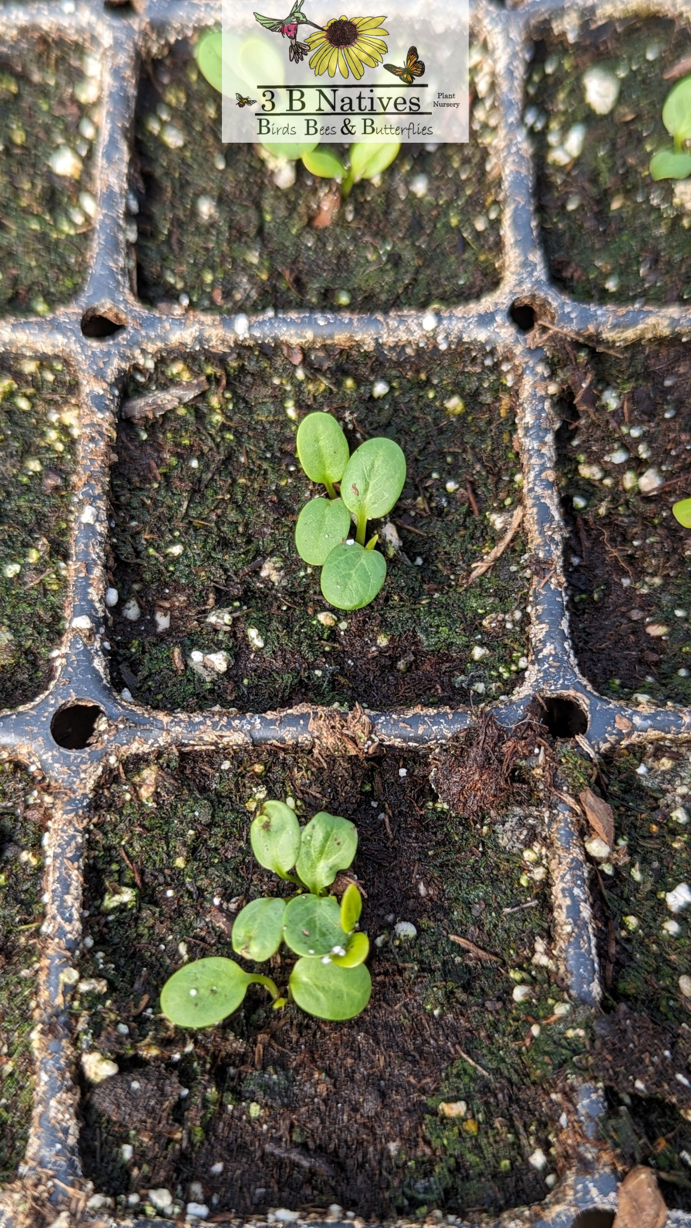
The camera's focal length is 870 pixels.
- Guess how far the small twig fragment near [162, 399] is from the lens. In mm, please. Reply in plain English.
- Measured from the camera, the small twig fragment near [162, 399] is 111 mm away.
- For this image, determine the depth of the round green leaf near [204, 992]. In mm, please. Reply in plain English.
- The range from the camera to the round green leaf near [204, 992] is 85 mm.
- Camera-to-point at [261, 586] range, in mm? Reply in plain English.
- The point at [261, 586] appears at a camera distance of 108 mm.
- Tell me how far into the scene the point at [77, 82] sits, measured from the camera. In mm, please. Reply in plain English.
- The z-distance from the camera to the point at [77, 82] is 120 mm.
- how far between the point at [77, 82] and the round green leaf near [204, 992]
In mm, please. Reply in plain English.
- The actual distance between the point at [77, 82] and the round green leaf near [204, 992] is close to 118 mm.
